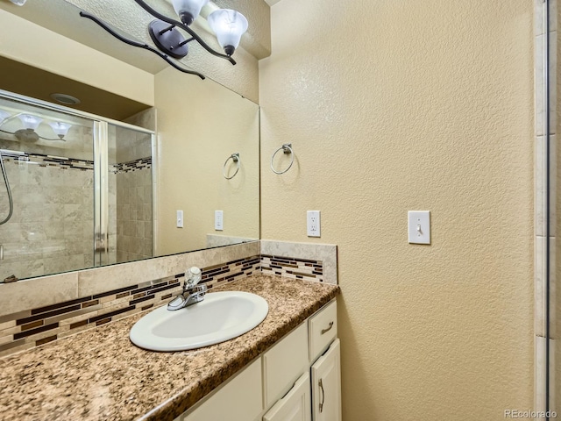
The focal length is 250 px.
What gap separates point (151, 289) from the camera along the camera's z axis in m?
0.93

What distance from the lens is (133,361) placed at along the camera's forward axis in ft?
1.96

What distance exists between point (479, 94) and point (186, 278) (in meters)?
1.26

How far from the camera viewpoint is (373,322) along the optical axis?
110 cm

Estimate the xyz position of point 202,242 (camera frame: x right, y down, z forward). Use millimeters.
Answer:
(-373, 152, 1187)

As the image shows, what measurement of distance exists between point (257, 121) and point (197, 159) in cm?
44

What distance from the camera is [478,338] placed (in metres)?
0.89

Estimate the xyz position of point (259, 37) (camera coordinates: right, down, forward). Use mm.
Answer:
(-110, -926, 1336)

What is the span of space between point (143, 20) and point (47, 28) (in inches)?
12.7

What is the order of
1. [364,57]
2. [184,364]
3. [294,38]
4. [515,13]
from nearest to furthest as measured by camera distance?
[184,364] → [515,13] → [364,57] → [294,38]

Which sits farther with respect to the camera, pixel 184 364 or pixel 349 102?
pixel 349 102

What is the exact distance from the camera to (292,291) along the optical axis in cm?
110

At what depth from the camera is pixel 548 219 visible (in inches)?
30.3

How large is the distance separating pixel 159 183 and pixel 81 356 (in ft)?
2.12

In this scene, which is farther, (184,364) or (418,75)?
(418,75)

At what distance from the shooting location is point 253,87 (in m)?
1.43

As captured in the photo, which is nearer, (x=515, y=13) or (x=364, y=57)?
(x=515, y=13)

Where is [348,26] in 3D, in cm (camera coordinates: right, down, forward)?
(31, -85, 116)

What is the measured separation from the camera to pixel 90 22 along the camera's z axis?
0.84 m

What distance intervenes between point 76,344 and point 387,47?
1515 mm

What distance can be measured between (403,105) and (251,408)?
3.86 ft

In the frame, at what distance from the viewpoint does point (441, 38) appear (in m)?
0.95

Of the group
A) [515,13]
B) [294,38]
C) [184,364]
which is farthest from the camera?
[294,38]
